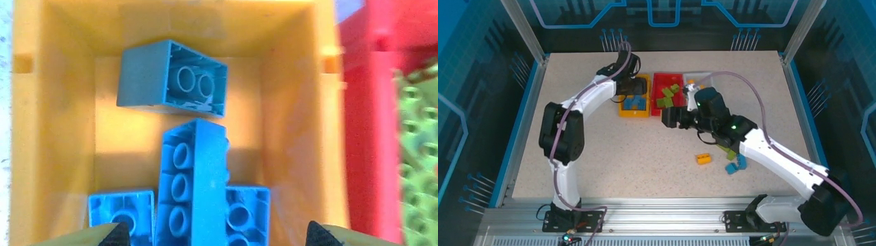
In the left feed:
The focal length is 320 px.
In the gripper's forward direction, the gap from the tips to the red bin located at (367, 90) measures 5.4 centimeters.
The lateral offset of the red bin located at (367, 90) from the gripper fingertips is 5.9 centimeters to the right.
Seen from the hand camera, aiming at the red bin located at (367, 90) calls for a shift up.
